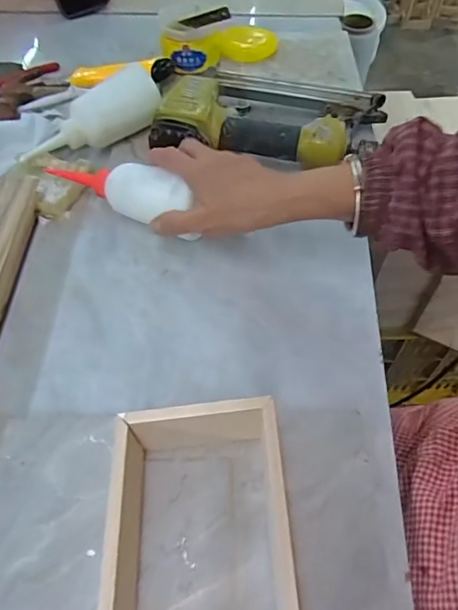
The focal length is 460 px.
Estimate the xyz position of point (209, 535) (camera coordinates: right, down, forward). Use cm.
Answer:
(-1.3, 15.1, 30.1)

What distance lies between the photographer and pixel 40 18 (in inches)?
28.27

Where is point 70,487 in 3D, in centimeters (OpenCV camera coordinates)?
(-11.0, 12.8, 32.0)

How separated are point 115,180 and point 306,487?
0.321 metres

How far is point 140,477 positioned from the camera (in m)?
0.320

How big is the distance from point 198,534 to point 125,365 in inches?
5.62

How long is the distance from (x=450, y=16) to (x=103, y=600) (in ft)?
8.373

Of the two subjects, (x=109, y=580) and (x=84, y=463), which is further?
(x=84, y=463)

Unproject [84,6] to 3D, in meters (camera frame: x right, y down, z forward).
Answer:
(-0.223, -0.459, 0.705)

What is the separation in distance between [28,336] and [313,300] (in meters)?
0.252

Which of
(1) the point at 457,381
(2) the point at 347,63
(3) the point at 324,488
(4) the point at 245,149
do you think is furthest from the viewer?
(1) the point at 457,381

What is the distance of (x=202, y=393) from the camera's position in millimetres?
358

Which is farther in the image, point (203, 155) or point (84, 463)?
point (203, 155)

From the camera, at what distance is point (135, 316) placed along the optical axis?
405mm

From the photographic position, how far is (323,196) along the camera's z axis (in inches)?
13.94

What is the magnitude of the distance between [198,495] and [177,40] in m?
0.521

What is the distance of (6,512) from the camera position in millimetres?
313

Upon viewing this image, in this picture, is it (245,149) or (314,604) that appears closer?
(314,604)

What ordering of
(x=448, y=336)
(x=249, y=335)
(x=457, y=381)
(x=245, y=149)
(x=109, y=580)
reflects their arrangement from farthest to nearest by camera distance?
1. (x=457, y=381)
2. (x=448, y=336)
3. (x=245, y=149)
4. (x=249, y=335)
5. (x=109, y=580)

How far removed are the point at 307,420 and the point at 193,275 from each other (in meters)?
0.172

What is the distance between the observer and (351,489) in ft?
1.045

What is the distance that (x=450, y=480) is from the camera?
0.323 metres

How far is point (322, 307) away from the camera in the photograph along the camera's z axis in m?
0.407
